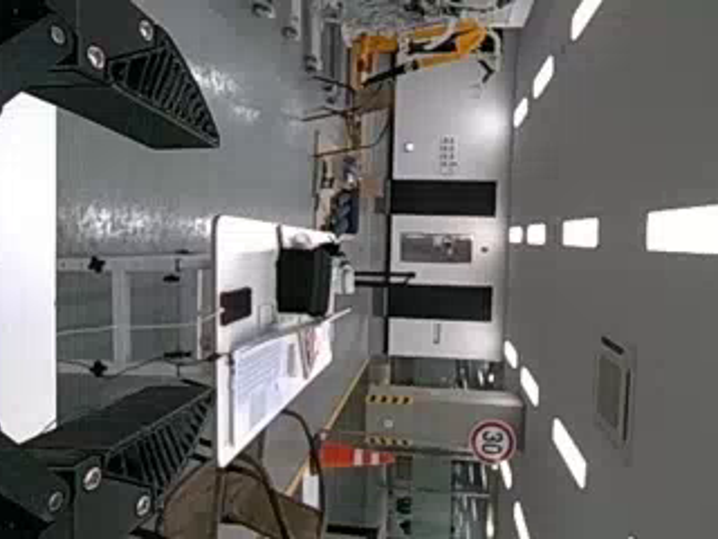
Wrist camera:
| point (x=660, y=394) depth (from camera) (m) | 3.1 |
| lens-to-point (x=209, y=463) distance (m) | 1.7 |
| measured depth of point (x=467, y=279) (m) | 9.9 |
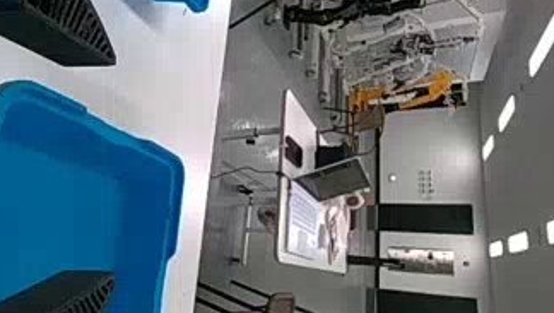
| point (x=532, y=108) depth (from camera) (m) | 5.7 |
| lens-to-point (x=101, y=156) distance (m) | 0.4 |
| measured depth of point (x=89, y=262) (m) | 0.4 |
